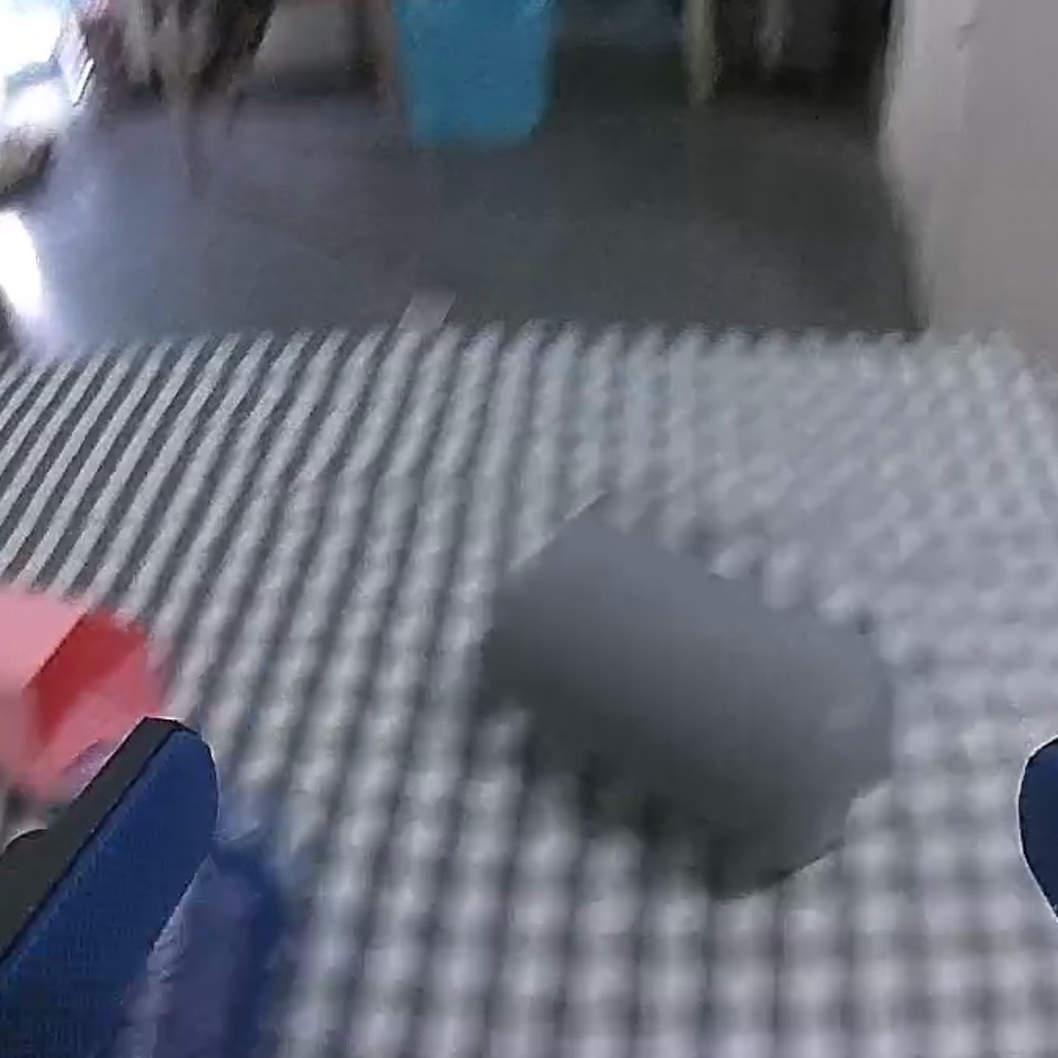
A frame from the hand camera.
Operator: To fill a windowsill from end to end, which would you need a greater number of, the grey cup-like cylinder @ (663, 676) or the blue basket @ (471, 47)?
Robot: the grey cup-like cylinder
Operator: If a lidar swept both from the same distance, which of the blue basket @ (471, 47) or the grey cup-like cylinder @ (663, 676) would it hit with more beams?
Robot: the blue basket
